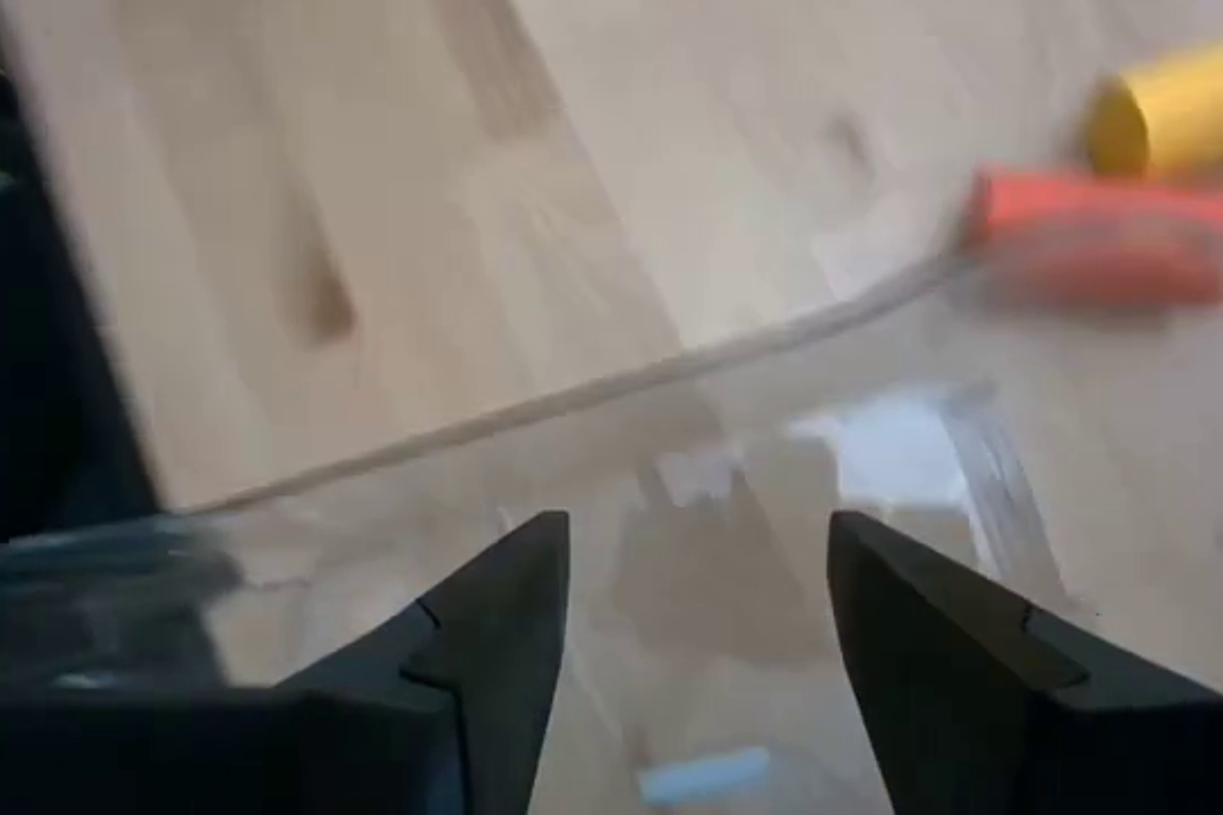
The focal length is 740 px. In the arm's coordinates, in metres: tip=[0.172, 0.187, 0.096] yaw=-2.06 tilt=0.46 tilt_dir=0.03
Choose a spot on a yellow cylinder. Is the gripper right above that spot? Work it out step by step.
Yellow cylinder: at (1201, 109)
Where the gripper would land: (760, 490)
Offset right in the image ≈ 0.108 m
Offset up in the image ≈ 0.096 m
Image right, in the arm's axes = (cos(yaw), sin(yaw)) = (cos(-2.06), sin(-2.06)) = (-0.470, -0.883)
Image up, in the arm's axes = (-sin(yaw), cos(yaw)) = (0.883, -0.470)
Move = offset right * image right + offset up * image up = 0.108 * (-0.470, -0.883) + 0.096 * (0.883, -0.470) = (0.034, -0.140) m
Goal = tip + move = (0.172, 0.187) + (0.034, -0.140) = (0.206, 0.047) m
Length of the move = sqrt(0.034^2 + (-0.140)^2) = 0.144 m
Lined up (within 0.02 m)? 0.144 >= 0.02, so no
